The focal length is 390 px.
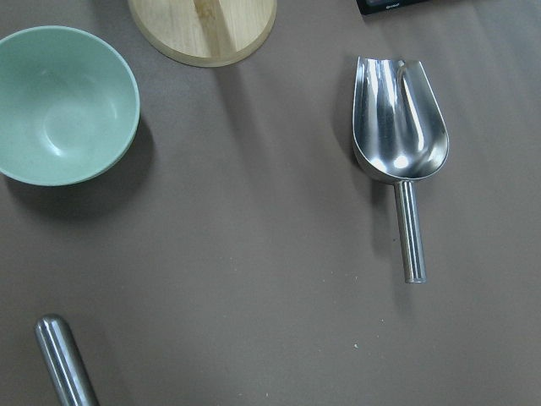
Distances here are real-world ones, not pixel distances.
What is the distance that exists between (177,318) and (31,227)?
0.15m

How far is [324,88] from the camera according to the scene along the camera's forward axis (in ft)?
1.35

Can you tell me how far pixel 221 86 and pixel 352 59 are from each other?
0.14 metres

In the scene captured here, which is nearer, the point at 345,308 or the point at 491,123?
the point at 345,308

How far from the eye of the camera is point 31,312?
1.131 feet

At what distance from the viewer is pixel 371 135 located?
15.24 inches

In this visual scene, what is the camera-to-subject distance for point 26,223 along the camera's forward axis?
353 mm

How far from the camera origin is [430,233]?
41.0 cm

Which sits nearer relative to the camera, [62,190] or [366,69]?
[62,190]

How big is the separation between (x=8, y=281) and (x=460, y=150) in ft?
1.52

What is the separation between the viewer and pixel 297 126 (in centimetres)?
40.3

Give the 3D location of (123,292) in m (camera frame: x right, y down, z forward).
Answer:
(-0.135, 0.083, 0.358)

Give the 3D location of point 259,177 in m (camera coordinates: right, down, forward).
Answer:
(-0.012, -0.025, 0.390)

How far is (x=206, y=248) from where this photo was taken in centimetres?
37.4

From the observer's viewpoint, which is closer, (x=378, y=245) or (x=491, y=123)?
(x=378, y=245)

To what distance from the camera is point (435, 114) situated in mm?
390

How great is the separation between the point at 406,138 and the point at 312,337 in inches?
8.56

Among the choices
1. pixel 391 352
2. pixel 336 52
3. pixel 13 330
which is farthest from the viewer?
pixel 336 52

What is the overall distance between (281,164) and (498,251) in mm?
252

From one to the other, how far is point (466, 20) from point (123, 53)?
0.38 metres

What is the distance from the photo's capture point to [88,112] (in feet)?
1.20

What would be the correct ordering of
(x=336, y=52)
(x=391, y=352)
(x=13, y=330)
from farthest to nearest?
(x=336, y=52) → (x=391, y=352) → (x=13, y=330)

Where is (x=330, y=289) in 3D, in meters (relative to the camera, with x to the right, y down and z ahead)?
(0.059, 0.087, 0.388)
